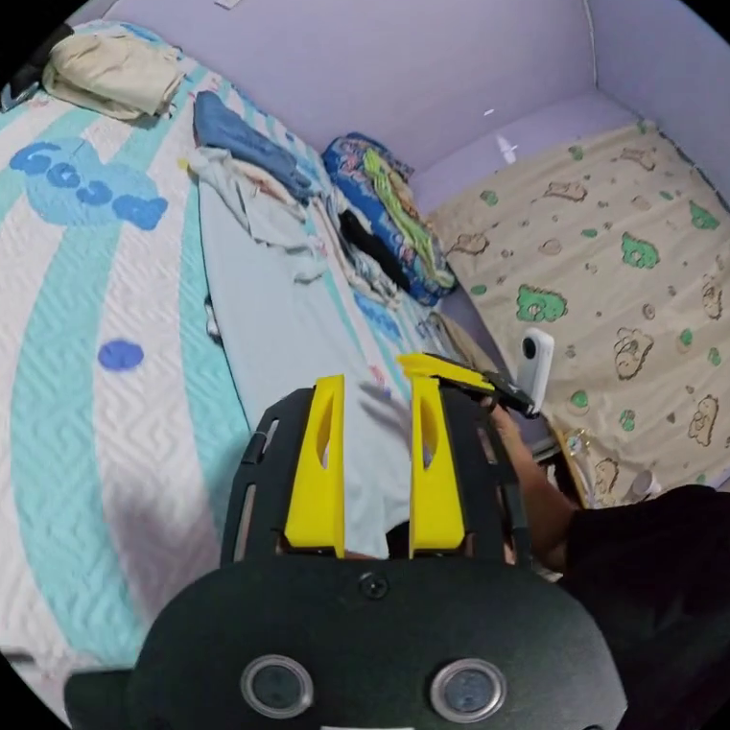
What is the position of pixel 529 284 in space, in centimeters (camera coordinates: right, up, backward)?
(86.7, 43.7, -123.0)

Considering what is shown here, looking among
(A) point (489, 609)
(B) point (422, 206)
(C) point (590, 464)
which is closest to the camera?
(A) point (489, 609)

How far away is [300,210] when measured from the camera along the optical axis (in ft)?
2.09

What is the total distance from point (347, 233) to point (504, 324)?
3.138 ft

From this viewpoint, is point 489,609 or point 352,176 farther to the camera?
point 352,176

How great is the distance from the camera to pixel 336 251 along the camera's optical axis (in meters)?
0.76

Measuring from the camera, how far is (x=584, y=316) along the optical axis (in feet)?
3.55

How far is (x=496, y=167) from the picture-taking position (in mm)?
1401

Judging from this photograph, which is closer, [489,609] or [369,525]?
[489,609]

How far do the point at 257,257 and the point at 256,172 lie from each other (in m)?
0.27

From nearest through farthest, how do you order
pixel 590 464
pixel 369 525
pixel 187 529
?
pixel 187 529 < pixel 369 525 < pixel 590 464

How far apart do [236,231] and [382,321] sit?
1.665 ft

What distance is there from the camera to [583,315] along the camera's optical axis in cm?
108.5

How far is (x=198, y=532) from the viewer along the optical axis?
0.533ft

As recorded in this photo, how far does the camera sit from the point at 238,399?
10.48 inches

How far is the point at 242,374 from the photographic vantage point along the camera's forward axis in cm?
28.5

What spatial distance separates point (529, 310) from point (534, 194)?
770 mm

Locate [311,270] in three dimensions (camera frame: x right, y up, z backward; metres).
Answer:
(-0.121, 0.211, -0.575)

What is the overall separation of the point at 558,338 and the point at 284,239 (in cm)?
130.8

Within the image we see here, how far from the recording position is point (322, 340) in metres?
0.47

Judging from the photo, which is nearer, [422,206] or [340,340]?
[340,340]

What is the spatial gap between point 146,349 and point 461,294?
158.7cm

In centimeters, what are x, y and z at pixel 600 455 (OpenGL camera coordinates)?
(116.0, -43.7, -96.7)
